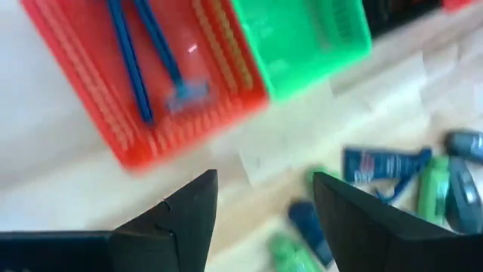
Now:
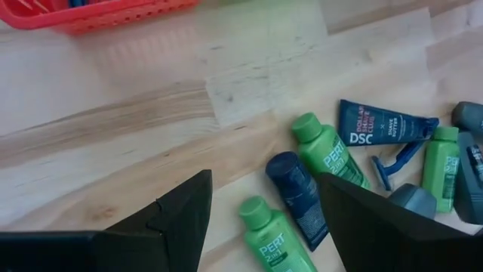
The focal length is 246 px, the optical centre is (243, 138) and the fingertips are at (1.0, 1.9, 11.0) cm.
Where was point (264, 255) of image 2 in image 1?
out of view
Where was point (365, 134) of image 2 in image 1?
[367, 173]
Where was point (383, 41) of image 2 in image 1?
[380, 91]
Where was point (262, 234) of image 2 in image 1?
[288, 263]
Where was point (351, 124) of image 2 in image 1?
[355, 166]
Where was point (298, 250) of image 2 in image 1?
out of view
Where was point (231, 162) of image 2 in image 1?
[260, 211]
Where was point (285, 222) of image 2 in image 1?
[306, 253]
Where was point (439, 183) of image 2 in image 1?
[432, 205]
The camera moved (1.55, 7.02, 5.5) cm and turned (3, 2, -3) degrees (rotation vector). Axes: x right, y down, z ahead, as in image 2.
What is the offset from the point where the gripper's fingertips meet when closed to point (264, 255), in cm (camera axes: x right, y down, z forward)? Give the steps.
Match in image 1: out of view, so can't triangulate
Estimated depth: about 19.7 cm
Right of the camera = (x - centre x) * depth / focal length = (264 - 243) * 19.7 / 246 = 1.7 cm
Down from the camera = (y - centre y) * depth / focal length = (255 - 138) * 19.7 / 246 = 9.4 cm
From the fingertips = (right, down, depth) - fingertips = (1.7, 9.4, 19.7) - (1.0, 1.9, 11.0) = (0.7, 7.5, 8.7) cm
If I closed now, would that point be between the fingertips? no
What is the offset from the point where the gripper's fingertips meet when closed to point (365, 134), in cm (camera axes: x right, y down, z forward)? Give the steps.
Match in image 1: (367, 173)
Lens distortion: small
Without the rotation = (367, 173) rotated by (-3, -2, 3) degrees = (355, 192)
Disparity in y = 192 - 134 = 58 px
Pixels from centre = 192 - 138 = 54 px
Depth = (focal length * move down - pixels from centre * move ahead) / disparity = (246 * 7.02 - 54 * 5.5) / 58 = (1726.92 - 297) / 58 = 1429.92 / 58 = 24.7 cm
Right of the camera: about 12.4 cm
Down from the camera: about -0.4 cm
From the fingertips = (right, down, depth) - fingertips = (12.4, -0.4, 24.7) - (1.0, 1.9, 11.0) = (11.4, -2.3, 13.7) cm
If I closed now, would that point be between the fingertips? no
